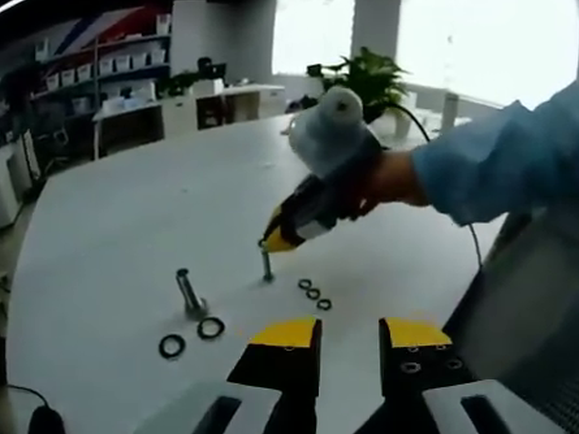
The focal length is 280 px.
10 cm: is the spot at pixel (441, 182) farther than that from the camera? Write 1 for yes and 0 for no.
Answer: 1
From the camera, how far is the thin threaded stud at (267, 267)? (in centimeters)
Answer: ~37.2 cm
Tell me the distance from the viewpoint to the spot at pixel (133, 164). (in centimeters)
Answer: ~85.0 cm
